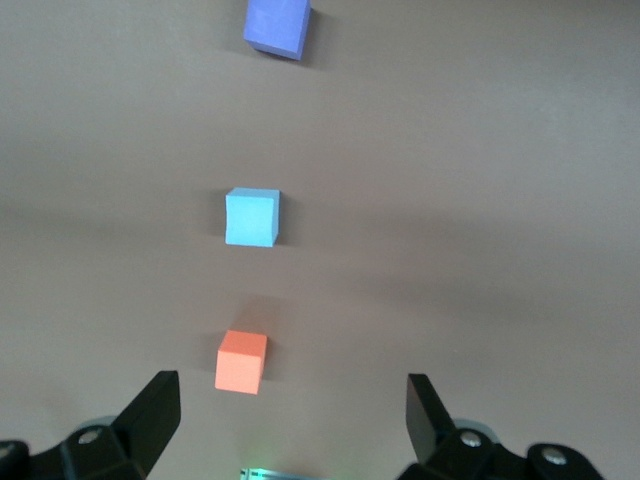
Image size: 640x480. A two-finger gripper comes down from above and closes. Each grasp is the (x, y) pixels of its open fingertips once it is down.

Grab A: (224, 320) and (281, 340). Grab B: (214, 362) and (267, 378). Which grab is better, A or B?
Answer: B

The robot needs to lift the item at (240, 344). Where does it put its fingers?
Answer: [[214, 356], [269, 364]]

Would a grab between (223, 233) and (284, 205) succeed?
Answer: Yes

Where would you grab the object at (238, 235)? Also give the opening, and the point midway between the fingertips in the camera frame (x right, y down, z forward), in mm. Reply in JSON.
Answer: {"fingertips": [[223, 213], [283, 217]], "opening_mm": 77, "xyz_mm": [-89, -33, 502]}

